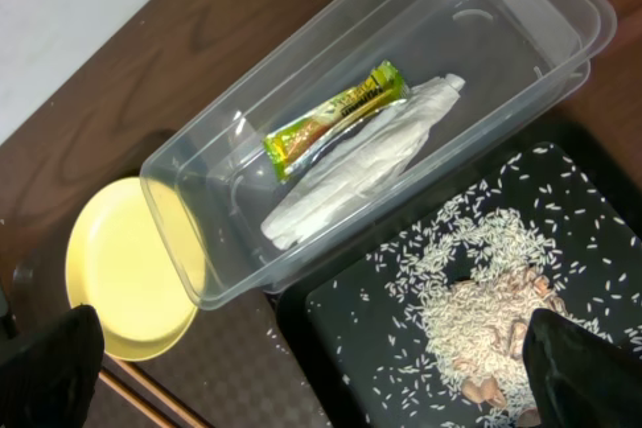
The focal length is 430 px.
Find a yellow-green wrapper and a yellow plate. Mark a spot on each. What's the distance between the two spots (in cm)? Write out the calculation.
Yellow-green wrapper: pixel (383, 89), depth ≈ 35.3 cm
Yellow plate: pixel (122, 278), depth ≈ 46.3 cm
Gap across the image ≈ 31.9 cm
Depth gap = 46.3 − 35.3 = 11.0 cm
Distance = √(gap across the image² + depth gap²) = √(31.9² + 11.0²) = 33.7 cm
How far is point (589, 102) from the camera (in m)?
0.315
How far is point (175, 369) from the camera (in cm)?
42.8
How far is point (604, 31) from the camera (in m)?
0.228
